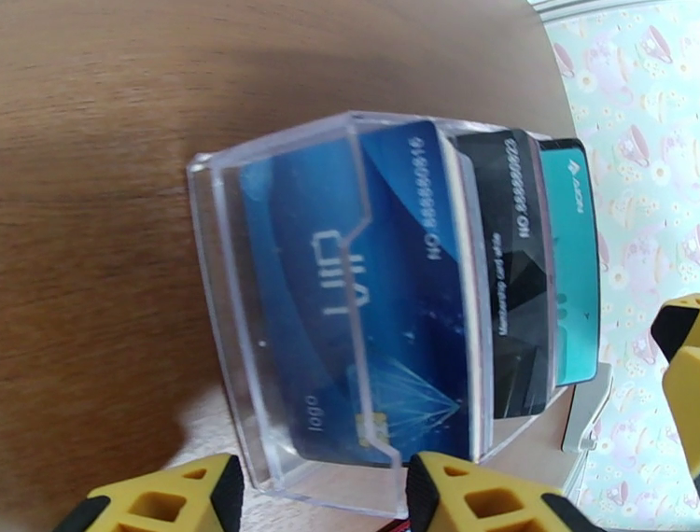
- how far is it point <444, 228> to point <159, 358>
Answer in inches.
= 3.0
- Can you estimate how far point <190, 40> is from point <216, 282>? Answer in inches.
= 2.9
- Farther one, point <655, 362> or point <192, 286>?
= point <655, 362>
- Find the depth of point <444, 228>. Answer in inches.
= 3.3
